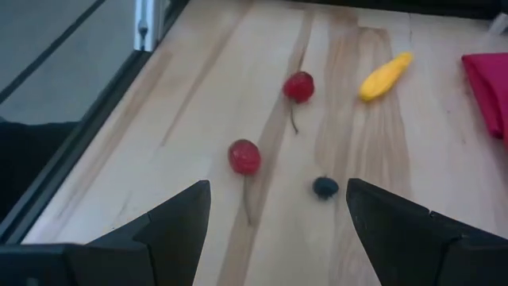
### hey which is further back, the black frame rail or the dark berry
The black frame rail.

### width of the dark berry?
1.4 cm.

